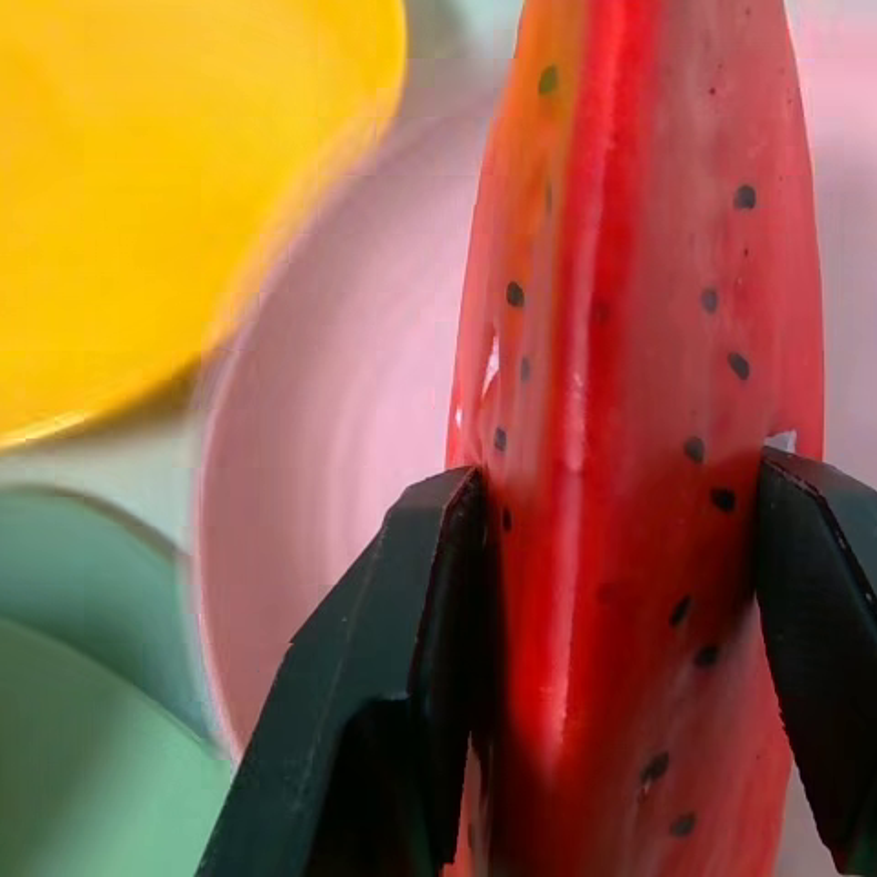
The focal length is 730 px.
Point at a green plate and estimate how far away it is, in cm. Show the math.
Pixel: (63, 565)
Endpoints: (73, 647), (138, 524)
Size in the image = sqrt((138 - 73)^2 + (647 - 524)^2) = 139 px
Actual size ≈ 3.0 cm
Depth = focal length * actual size / size in the image = 730 * 3.0 / 139 = 15.8 cm
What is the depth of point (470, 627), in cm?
8.0
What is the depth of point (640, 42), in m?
0.074
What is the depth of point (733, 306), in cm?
8.3
